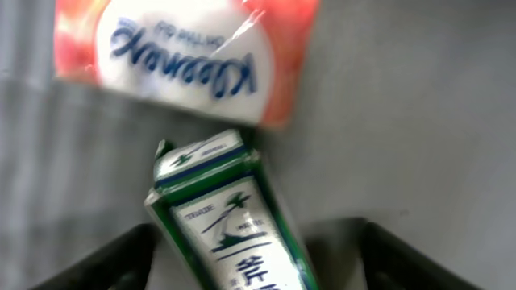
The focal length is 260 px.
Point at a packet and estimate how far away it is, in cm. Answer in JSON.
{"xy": [212, 204], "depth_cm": 6.4}
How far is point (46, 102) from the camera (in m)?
0.08
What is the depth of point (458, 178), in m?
0.09
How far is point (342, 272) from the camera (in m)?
0.10
